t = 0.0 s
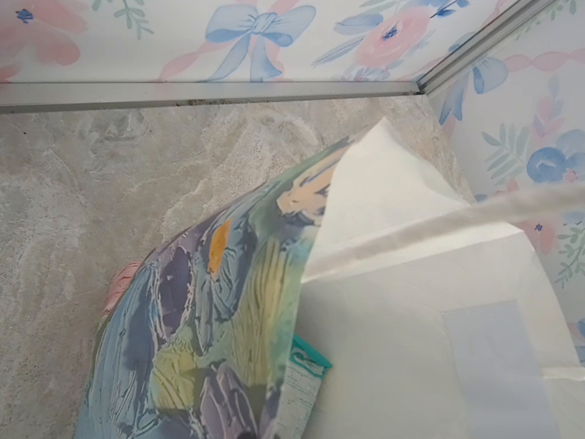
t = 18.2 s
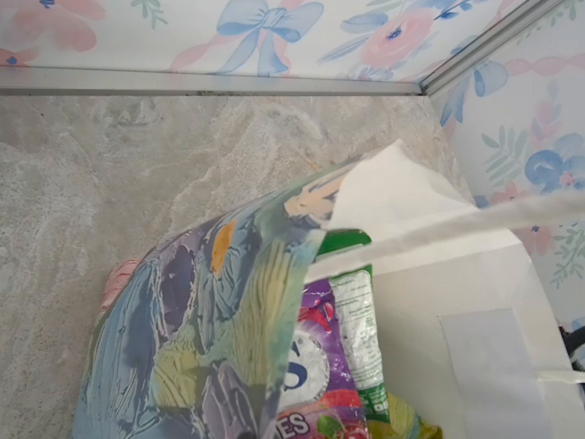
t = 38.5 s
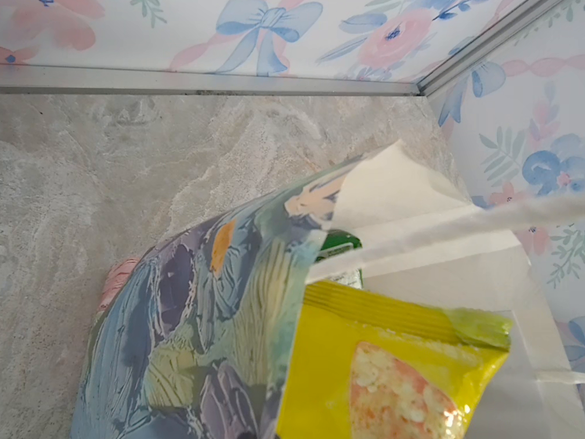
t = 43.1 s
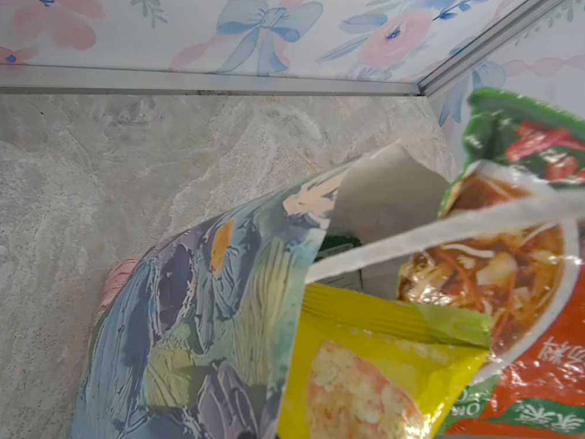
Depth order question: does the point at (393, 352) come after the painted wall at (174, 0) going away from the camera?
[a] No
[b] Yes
a
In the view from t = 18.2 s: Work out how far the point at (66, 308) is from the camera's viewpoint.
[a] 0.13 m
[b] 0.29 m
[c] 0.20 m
b
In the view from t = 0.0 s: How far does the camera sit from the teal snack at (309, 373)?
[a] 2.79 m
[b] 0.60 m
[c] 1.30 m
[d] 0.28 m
d
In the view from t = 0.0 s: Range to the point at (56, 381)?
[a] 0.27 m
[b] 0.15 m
a
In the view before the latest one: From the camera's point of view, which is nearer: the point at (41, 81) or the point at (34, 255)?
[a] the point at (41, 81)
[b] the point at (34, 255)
b
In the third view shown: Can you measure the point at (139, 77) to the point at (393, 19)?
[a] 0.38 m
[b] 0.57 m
a
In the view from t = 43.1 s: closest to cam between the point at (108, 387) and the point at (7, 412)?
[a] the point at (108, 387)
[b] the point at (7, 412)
a
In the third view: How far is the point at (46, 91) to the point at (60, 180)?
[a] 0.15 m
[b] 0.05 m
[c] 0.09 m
c
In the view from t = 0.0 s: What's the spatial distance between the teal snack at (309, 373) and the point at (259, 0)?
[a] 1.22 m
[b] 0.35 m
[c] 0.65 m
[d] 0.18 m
b
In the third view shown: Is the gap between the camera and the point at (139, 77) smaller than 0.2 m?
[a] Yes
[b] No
b
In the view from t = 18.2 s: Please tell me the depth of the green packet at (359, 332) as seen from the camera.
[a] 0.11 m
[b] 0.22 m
b
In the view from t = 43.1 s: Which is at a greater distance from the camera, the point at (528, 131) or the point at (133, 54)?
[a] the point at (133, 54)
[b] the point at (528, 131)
a
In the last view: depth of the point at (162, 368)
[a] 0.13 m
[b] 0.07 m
a
